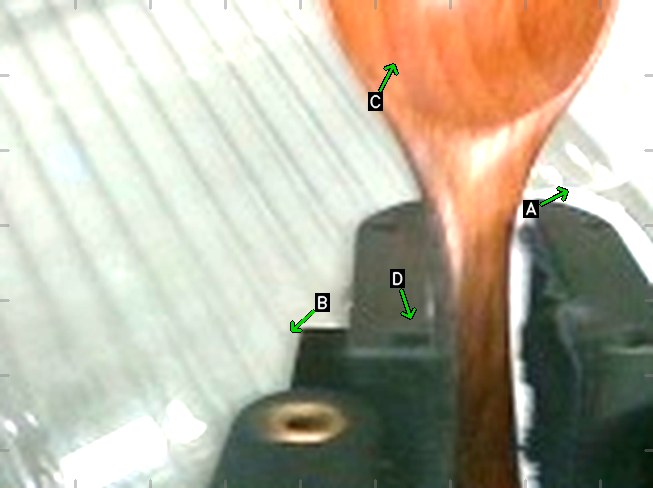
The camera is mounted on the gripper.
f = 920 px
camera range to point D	0.084 m.
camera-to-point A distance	0.213 m.
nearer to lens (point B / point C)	Point C.
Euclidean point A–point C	0.124 m.
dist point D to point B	0.110 m.
